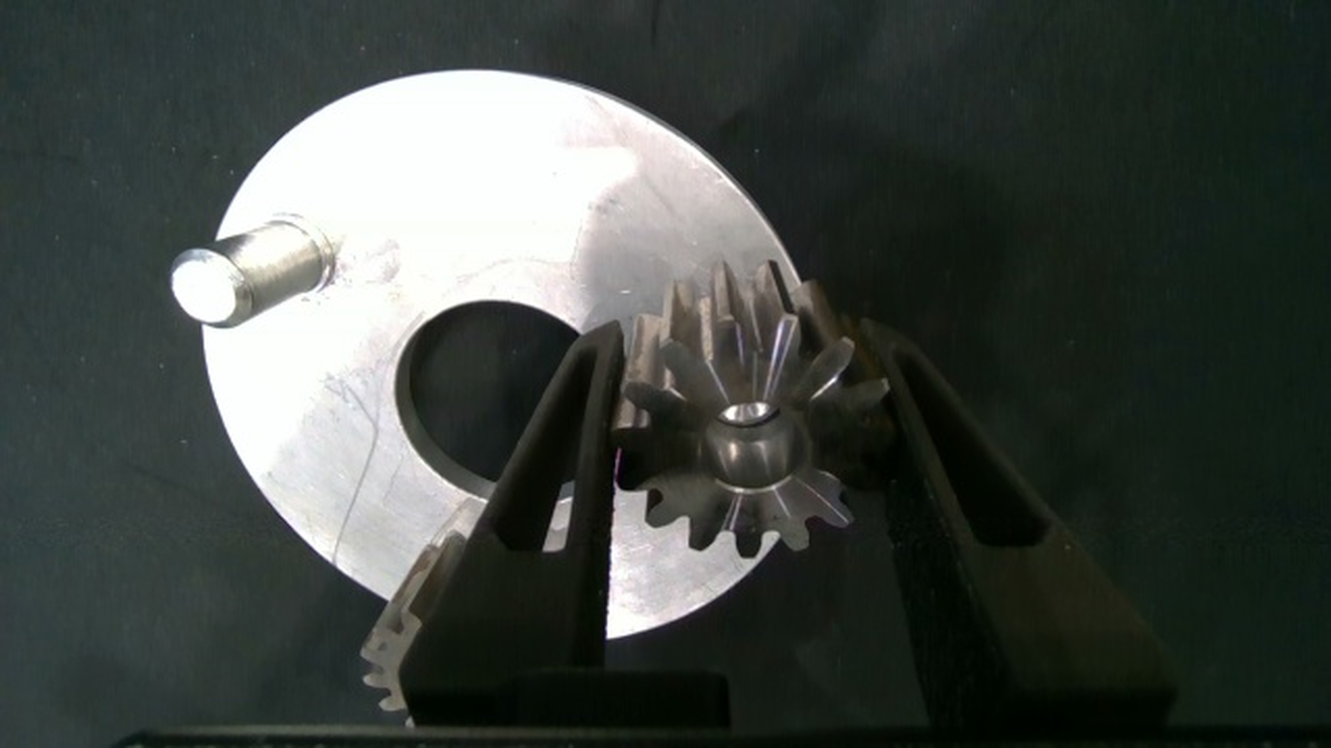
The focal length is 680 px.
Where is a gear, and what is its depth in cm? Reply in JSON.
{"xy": [737, 406], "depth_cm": 9.6}
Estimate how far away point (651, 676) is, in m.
0.061
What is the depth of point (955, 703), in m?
0.077
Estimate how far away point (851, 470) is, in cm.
9.9
